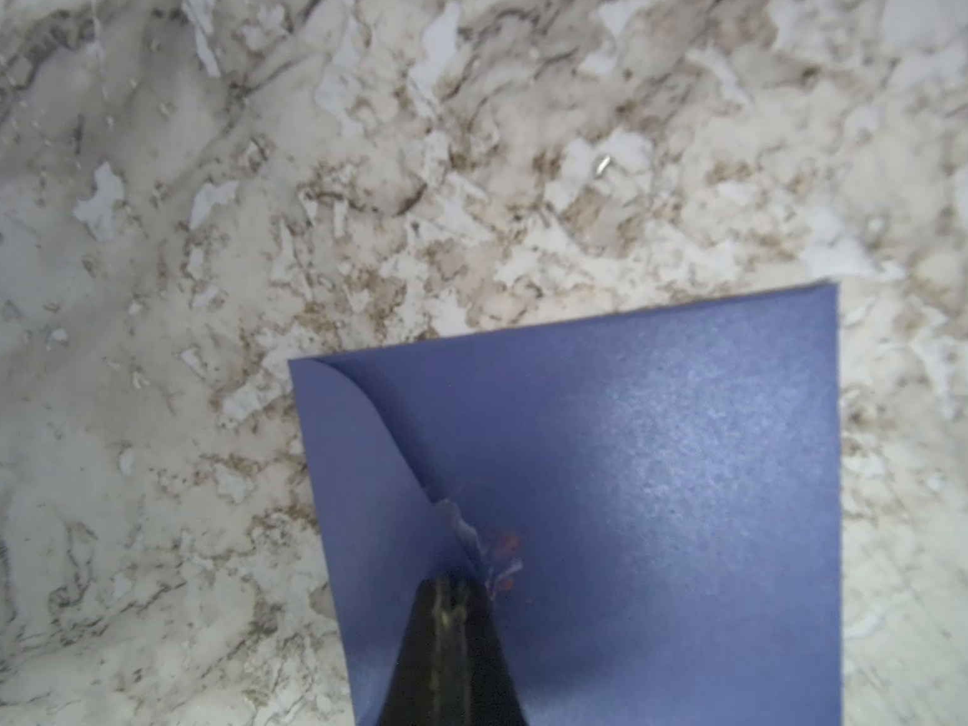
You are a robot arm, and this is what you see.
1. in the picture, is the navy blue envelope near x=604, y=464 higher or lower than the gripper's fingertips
higher
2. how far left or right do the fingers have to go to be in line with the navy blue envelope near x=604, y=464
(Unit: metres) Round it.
0.03 right
